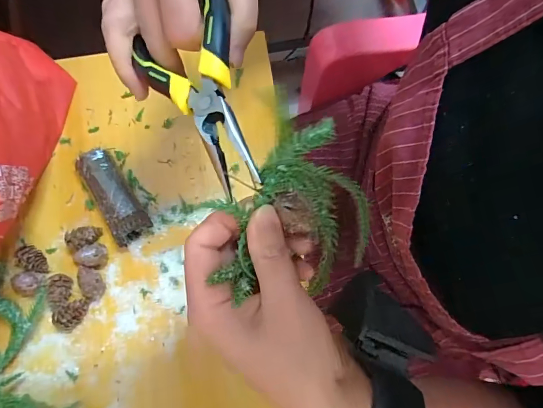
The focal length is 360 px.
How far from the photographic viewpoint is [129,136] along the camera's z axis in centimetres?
41.9

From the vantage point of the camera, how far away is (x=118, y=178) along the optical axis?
0.389m

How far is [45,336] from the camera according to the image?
368 mm

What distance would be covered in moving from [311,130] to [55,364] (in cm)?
35.2

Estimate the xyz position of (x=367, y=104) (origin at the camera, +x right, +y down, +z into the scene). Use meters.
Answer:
(0.125, -0.129, 0.474)

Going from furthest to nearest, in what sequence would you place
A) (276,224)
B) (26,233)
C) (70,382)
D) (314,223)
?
(26,233)
(70,382)
(314,223)
(276,224)

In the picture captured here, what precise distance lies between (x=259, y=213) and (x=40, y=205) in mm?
341

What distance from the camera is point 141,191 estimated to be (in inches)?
15.85

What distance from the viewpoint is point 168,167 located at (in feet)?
1.342

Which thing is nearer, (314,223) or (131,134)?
(314,223)

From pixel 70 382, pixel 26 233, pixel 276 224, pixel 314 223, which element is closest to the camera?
pixel 276 224

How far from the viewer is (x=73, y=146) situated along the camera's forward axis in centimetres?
42.0

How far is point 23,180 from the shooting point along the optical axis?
35.1cm

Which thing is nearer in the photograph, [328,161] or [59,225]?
[59,225]

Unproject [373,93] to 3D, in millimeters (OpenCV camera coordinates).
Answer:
(135, -147, 481)

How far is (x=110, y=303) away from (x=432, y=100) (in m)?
0.349

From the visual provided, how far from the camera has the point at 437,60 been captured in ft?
0.756

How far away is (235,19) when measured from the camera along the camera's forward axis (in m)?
0.215

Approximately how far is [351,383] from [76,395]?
29.8cm

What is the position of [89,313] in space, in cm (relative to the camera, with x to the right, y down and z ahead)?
(-18.7, 11.3, 37.4)

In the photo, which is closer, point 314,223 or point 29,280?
point 314,223

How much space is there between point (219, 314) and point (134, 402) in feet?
0.835

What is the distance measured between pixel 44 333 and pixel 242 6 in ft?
1.187
